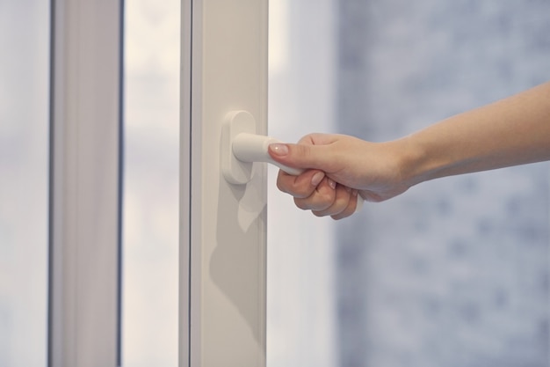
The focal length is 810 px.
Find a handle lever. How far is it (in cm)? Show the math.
Location: (249, 150)
Edge pixels: (222, 132), (356, 211)
Size in the image = √((356 − 222)² + (211 − 132)²) = 156 px
True size ≈ 13.5 cm
Depth = focal length × true size / size in the image = 810 × 13.5 / 156 = 70.1 cm
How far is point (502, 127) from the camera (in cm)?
73.7
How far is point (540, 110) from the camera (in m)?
0.731
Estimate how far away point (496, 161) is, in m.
0.749
